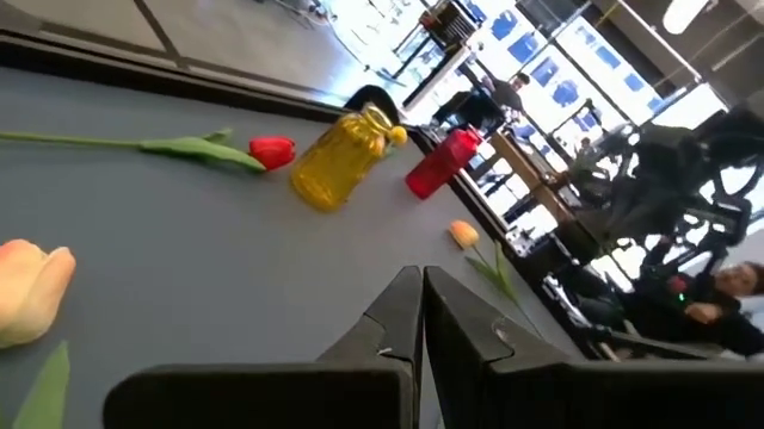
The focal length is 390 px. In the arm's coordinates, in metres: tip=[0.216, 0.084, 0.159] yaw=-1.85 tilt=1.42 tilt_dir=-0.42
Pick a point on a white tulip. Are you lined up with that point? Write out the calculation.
White tulip: at (30, 286)
Spot straight below the gripper: below the image
Error right in the image ≈ -0.094 m
Error up in the image ≈ 0.038 m
Image right, in the arm's axes = (cos(yaw), sin(yaw)) = (cos(-1.85), sin(-1.85)) = (-0.276, -0.961)
Image up, in the arm's axes = (-sin(yaw), cos(yaw)) = (0.961, -0.276)
Move = error right × image right + error up × image up = -0.094 × (-0.276, -0.961) + 0.038 × (0.961, -0.276) = (0.062, 0.080) m
Goal = tip + move = (0.216, 0.084) + (0.062, 0.080) = (0.278, 0.164) m
Distance to move = √(0.062² + 0.080²) = 0.101 m
Lined up (within 0.02 m)? 0.101 ≥ 0.02, so no
